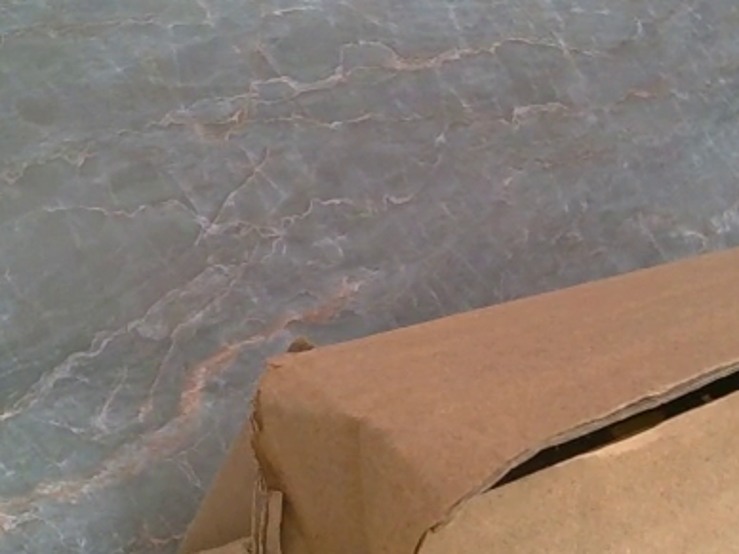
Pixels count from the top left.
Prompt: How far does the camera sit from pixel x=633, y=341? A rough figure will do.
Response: 0.12 metres

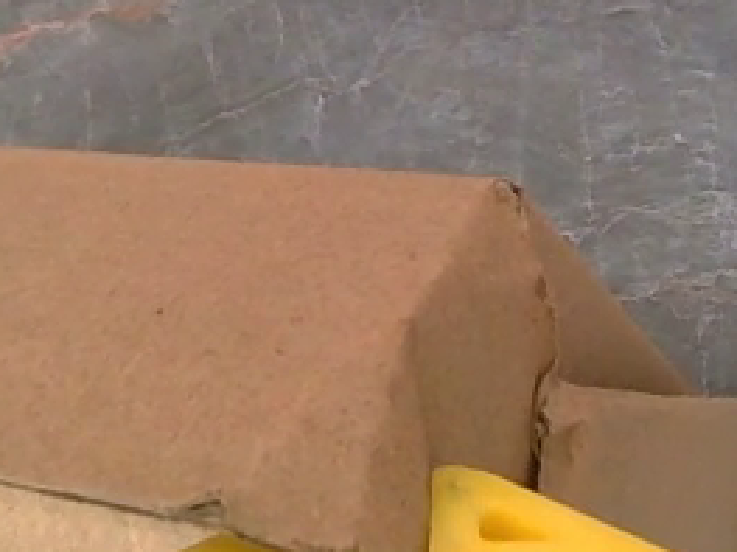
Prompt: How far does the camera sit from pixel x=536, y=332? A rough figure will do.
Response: 0.12 metres

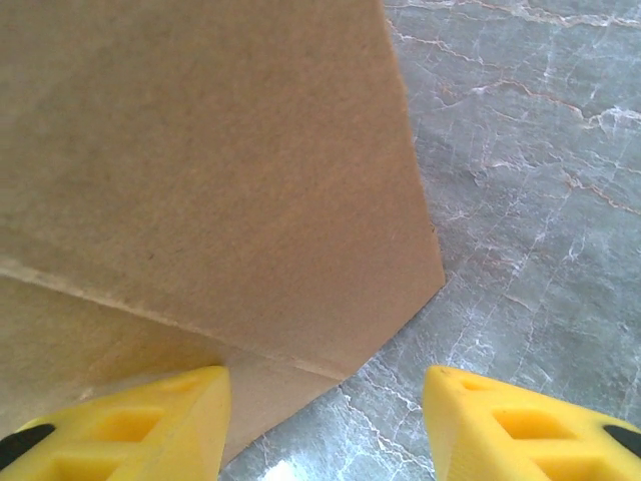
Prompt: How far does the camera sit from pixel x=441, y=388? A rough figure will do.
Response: 0.08 metres

